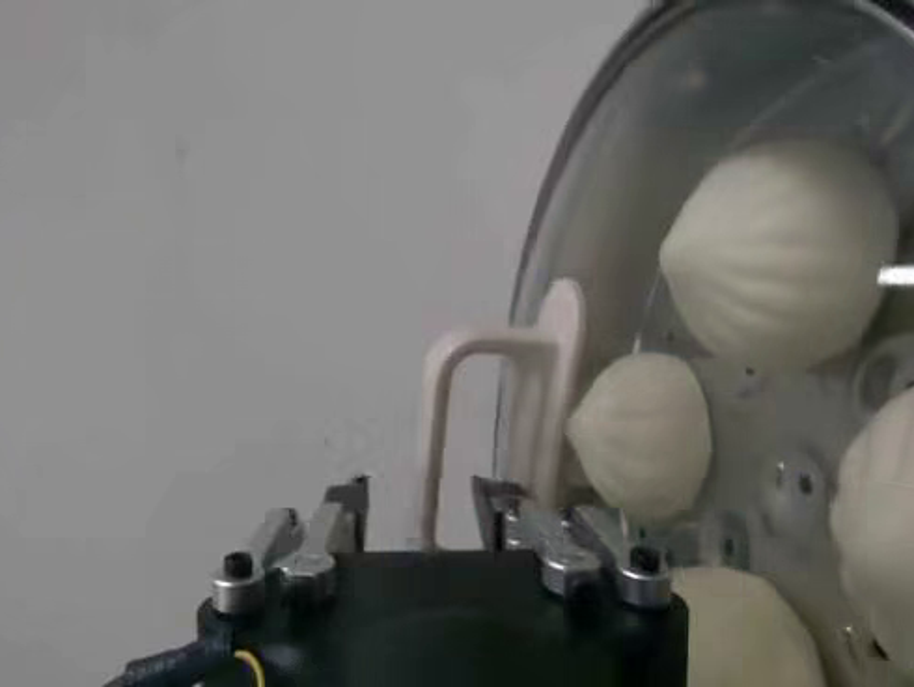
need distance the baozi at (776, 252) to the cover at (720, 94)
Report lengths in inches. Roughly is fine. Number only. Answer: 3
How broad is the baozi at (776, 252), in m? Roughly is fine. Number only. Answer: 0.07
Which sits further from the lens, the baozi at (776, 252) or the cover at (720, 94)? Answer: cover
